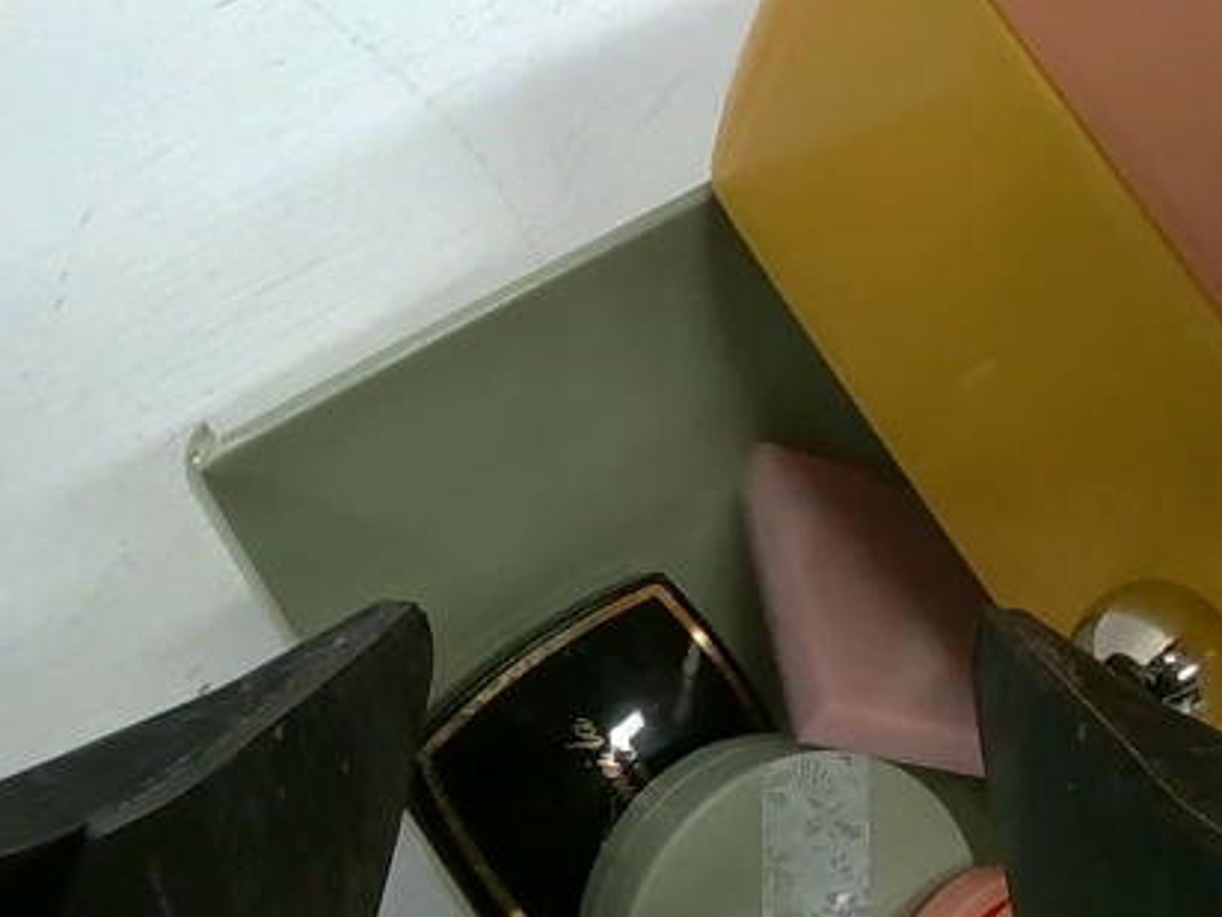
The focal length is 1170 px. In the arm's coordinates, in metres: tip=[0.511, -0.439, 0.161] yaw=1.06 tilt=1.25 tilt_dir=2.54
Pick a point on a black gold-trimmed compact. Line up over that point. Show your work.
Black gold-trimmed compact: at (532, 764)
Going straight down, the gripper lands at: (601, 727)
Offset right in the image ≈ -0.013 m
Offset up in the image ≈ -0.008 m
Image right, in the arm's axes = (cos(yaw), sin(yaw)) = (cos(1.06), sin(1.06)) = (0.489, 0.872)
Image up, in the arm's axes = (-sin(yaw), cos(yaw)) = (-0.872, 0.489)
Move = offset right × image right + offset up × image up = -0.013 × (0.489, 0.872) + (-0.008) × (-0.872, 0.489) = (0.001, -0.015) m
Target = tip + move = (0.511, -0.439) + (0.001, -0.015) = (0.512, -0.454) m
Distance to move = √(0.001² + (-0.015)²) = 0.015 m
Lined up to begin with (within 0.02 m)? 0.015 < 0.02, so yes
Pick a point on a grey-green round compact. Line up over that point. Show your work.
Grey-green round compact: at (754, 888)
Going straight down, the gripper lands at: (601, 727)
Offset right in the image ≈ 0.026 m
Offset up in the image ≈ -0.030 m
Image right, in the arm's axes = (cos(yaw), sin(yaw)) = (cos(1.06), sin(1.06)) = (0.489, 0.872)
Image up, in the arm's axes = (-sin(yaw), cos(yaw)) = (-0.872, 0.489)
Move = offset right × image right + offset up × image up = 0.026 × (0.489, 0.872) + (-0.030) × (-0.872, 0.489) = (0.039, 0.008) m
Target = tip + move = (0.511, -0.439) + (0.039, 0.008) = (0.550, -0.431) m
Distance to move = √(0.039² + 0.008²) = 0.040 m
Lined up to begin with (within 0.02 m)? 0.040 ≥ 0.02, so no
